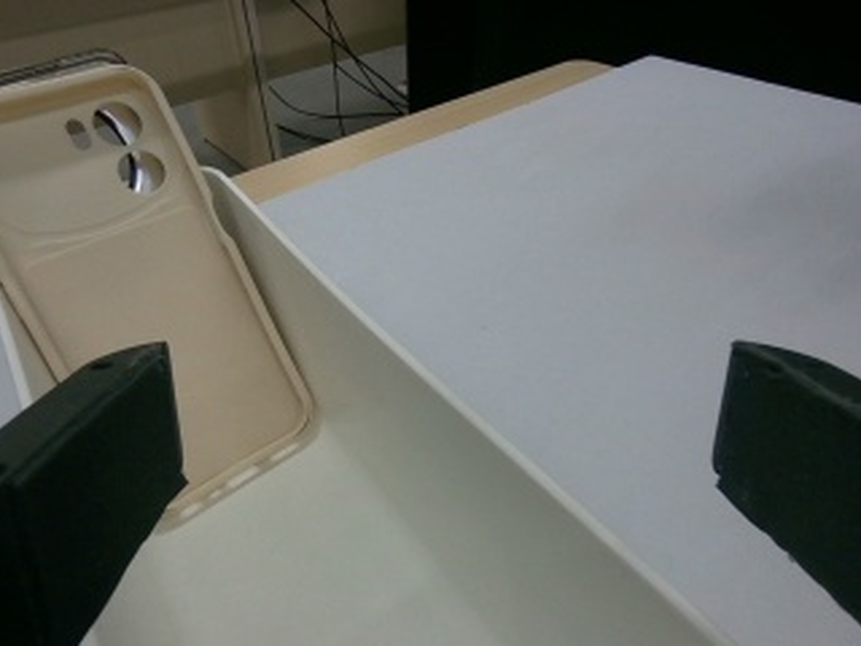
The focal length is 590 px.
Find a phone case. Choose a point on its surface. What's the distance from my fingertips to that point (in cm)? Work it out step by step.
Where the fingertips would meet: at (450, 362), depth ≈ 11.4 cm
Phone case: at (55, 135), depth ≈ 22.3 cm
Forward = object depth - fingertip depth = 22.3 - 11.4 = 10.9 cm
Right of the fingertips ≈ -14.2 cm
Down from the fingertips ≈ -8.0 cm
Straight-line distance = √(forward² + right² + down²) = √(10.9² + (-14.2)² + (-8.0)²) = 19.6 cm
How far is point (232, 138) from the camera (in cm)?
195.1
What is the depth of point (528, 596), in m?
0.159
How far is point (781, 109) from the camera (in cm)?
51.0
